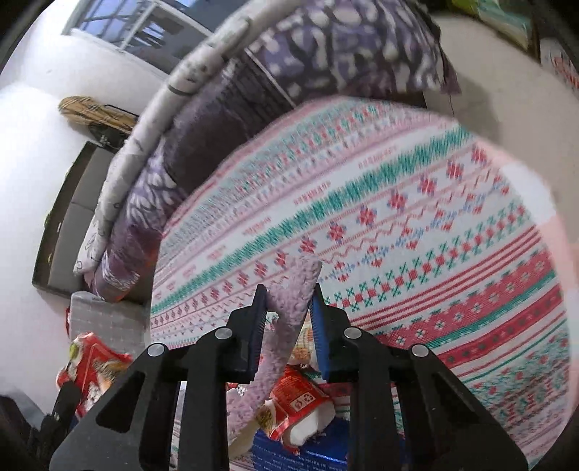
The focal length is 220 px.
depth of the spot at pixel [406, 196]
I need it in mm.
It's roughly 158 mm from the lens.
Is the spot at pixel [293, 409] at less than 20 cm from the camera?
Yep
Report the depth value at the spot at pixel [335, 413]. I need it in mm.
About 139 mm from the camera.
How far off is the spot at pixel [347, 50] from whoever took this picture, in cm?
That's 22.1 cm.
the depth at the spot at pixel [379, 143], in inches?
7.4 in.
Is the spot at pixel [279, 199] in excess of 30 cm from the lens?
Nope
